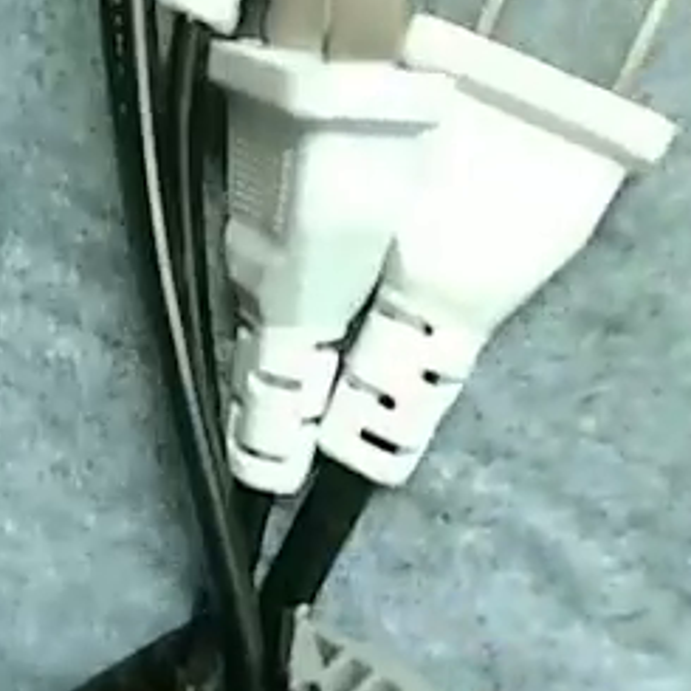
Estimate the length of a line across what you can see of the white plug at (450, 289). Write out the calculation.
Real size ≈ 3.6 cm
Edges: (370, 475), (547, 66)
Apparent size = √((547 − 370)² + (475 − 66)²) = 446 px
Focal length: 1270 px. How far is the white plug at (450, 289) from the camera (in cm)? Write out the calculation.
Distance = focal length × real size ÷ apparent size = 1270 × 3.6 ÷ 446 = 10.3 cm
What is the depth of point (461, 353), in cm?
10.5
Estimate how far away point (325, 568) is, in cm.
11.3
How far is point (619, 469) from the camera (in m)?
0.106
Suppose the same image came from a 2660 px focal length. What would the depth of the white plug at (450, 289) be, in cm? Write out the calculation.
Distance = focal length × real size ÷ apparent size = 2660 × 3.6 ÷ 446 = 21.5 cm
